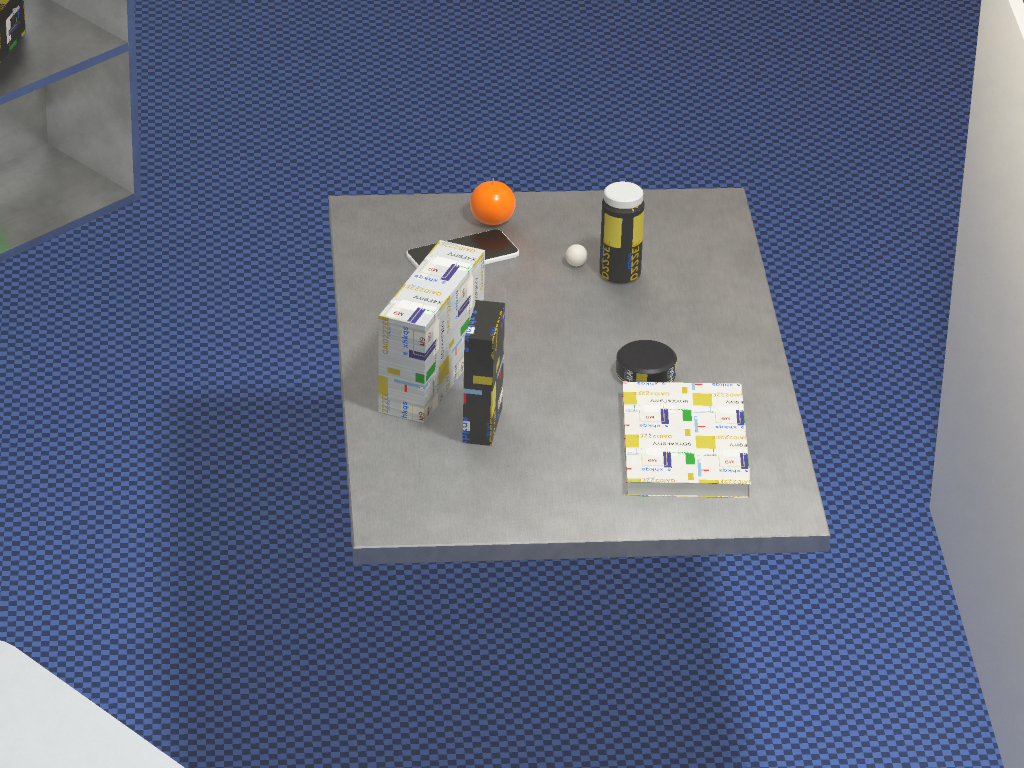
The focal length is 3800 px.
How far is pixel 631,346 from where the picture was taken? 17.6 ft
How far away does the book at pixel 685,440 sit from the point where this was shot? 17.0 ft
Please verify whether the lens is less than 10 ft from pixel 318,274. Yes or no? no
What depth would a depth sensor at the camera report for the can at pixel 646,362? 17.5 ft
